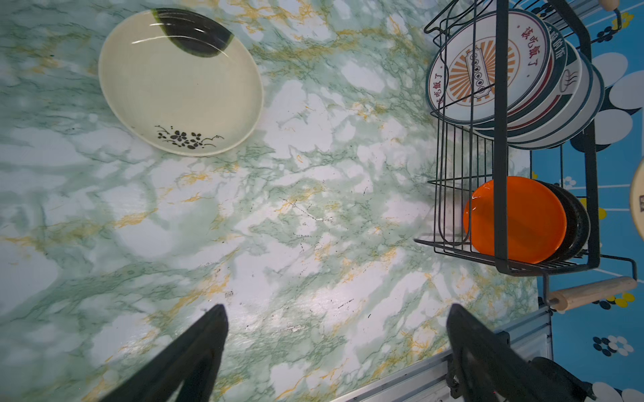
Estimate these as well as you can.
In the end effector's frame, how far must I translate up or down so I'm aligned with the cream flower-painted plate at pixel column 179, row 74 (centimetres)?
8.1 up
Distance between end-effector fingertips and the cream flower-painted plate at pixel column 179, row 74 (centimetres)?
29.6
